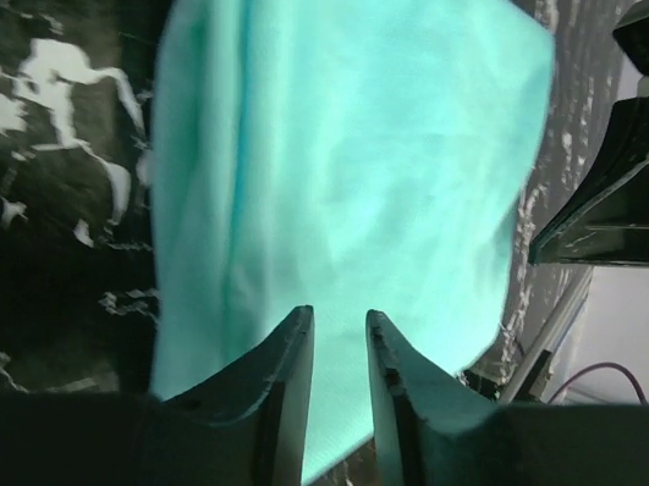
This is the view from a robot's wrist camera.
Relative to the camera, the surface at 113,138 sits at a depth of 11.7 cm.
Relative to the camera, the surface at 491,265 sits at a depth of 27.6 cm.
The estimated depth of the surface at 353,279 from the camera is 17.5 cm.
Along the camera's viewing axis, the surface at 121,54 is 11.4 cm out.
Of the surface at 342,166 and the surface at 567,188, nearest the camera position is the surface at 342,166.
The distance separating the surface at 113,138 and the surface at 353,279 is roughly 9.3 cm.
